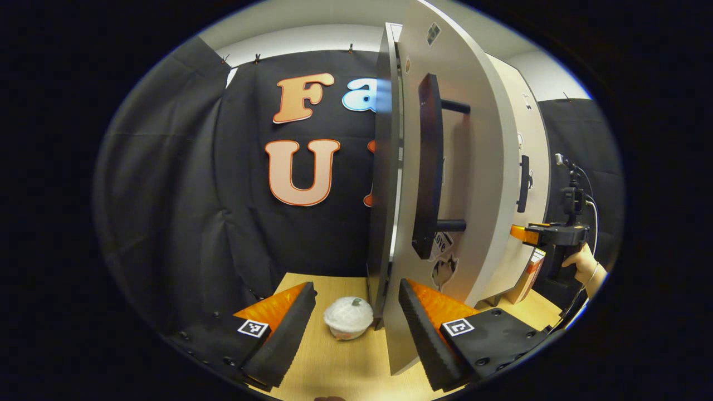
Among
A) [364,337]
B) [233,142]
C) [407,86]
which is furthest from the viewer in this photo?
[233,142]

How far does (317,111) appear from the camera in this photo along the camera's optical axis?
65.0 centimetres

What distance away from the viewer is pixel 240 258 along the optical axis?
2.309ft

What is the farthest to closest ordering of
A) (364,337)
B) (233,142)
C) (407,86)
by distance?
(233,142)
(364,337)
(407,86)

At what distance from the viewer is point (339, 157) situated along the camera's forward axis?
2.219 ft

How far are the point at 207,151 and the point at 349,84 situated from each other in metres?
0.713

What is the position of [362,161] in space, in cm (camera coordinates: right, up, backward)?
(2.7, 18.3, -67.8)

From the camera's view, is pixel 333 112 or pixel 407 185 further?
pixel 333 112

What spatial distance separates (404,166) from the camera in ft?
1.009

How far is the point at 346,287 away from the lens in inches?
26.80

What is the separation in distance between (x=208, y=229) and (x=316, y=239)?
0.493 m

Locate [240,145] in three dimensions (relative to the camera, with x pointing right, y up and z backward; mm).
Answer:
(-520, 296, -650)

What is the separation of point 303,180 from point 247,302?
795 mm

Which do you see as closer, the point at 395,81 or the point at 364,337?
the point at 395,81

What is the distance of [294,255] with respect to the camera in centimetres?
77.4

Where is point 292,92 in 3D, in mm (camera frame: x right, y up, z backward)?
(-291, 577, -636)

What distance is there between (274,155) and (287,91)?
0.367 meters

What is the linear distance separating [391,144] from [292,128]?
53.6 cm

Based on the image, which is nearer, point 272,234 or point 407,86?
point 407,86

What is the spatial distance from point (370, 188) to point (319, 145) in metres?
0.280

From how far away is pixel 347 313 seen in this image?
1.142 ft

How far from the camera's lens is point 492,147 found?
92 mm

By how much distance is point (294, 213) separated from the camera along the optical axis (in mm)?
727
